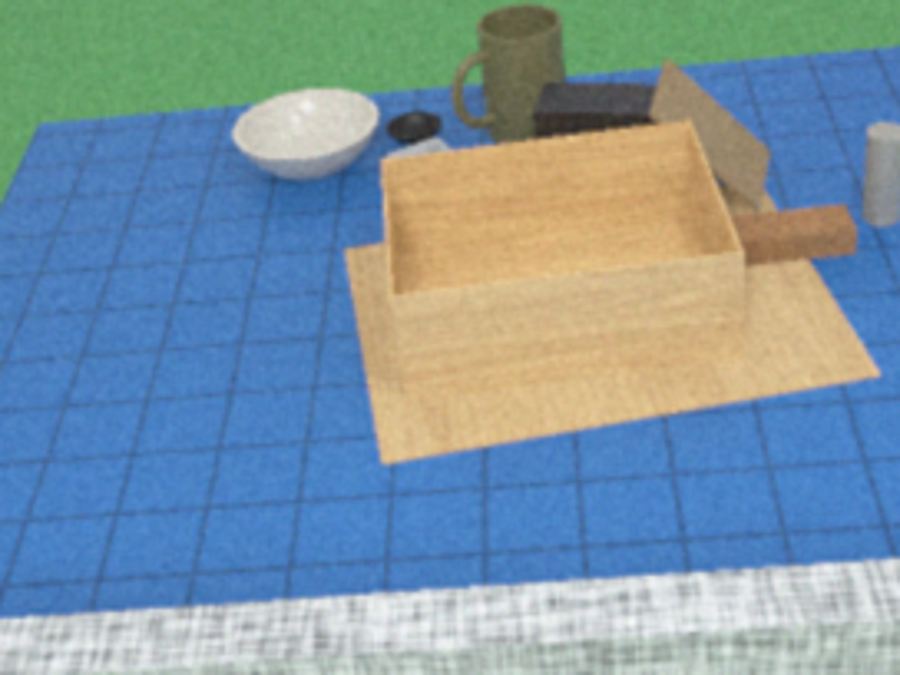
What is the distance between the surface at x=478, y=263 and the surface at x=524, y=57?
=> About 19.9 cm.
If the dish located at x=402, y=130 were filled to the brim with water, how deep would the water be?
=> About 0.8 cm.
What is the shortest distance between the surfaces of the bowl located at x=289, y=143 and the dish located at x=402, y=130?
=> About 1.9 cm.
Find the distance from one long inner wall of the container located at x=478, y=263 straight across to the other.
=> About 17.9 cm.
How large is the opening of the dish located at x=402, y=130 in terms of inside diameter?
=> About 4.5 cm.
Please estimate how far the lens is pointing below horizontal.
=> About 36°.
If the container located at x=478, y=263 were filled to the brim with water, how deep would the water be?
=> About 8.3 cm.
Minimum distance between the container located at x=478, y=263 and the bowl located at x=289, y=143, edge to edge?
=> About 11.7 cm.
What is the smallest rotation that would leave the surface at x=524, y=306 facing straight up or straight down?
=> About 90°.
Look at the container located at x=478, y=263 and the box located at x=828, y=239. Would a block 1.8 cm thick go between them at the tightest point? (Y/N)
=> N.
